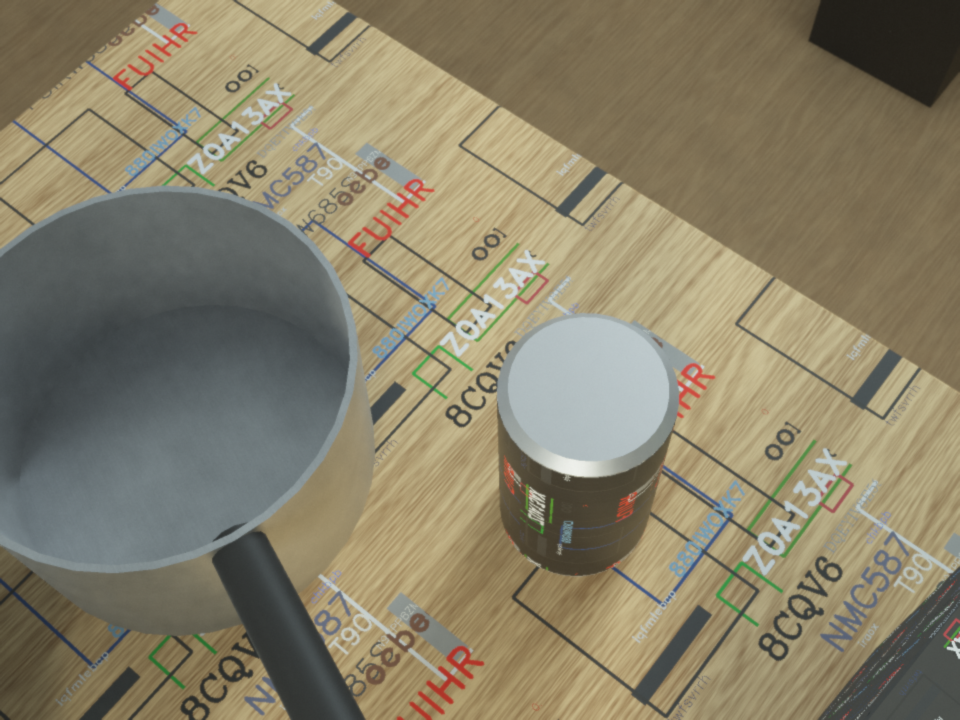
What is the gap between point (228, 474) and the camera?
0.560m

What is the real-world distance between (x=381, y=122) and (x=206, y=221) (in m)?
0.149

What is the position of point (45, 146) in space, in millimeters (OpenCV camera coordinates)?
(-230, -113, 654)

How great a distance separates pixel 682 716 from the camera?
0.509 metres

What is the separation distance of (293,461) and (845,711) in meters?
0.276

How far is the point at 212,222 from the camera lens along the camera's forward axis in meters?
0.539

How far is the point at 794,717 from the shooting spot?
0.508 m

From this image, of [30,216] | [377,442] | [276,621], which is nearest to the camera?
[276,621]

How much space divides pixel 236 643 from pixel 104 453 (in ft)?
0.363

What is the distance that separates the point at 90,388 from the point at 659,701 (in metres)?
0.296

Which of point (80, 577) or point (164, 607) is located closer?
point (80, 577)

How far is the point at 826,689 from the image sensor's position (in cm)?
51.3

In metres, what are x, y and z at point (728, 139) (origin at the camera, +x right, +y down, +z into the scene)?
(0.356, -0.316, 1.771)

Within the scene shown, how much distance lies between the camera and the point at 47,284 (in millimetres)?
541

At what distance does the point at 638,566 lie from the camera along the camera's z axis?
53.9cm

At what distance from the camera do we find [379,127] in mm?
654

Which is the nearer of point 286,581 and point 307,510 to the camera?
point 286,581
